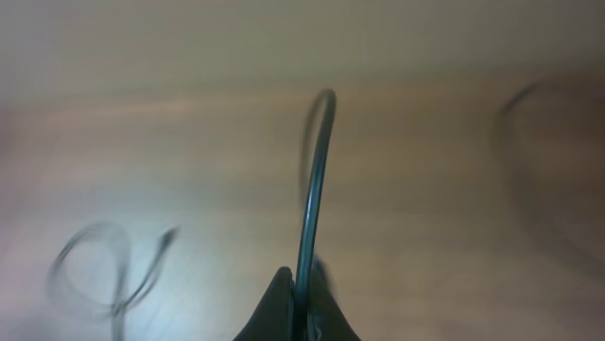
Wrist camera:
Seen from the camera, point (279,91) lies at a depth of 54.6 cm.
Taking point (109,265) as the reference, point (196,34) is farther away by 6.8 cm.
Point (455,173) appears at a camera distance of 40.4 cm.
The actual distance between point (455,173) and point (109,265) is close to 47.5 cm.
The distance from the camera to point (568,209) is 35.6 cm.
The camera sees point (280,206) at a depth of 41.6 cm.
The distance separating point (280,206) and point (384,156) is roughly 16.2 cm.
The camera sees point (384,156) at a depth of 43.6 cm.
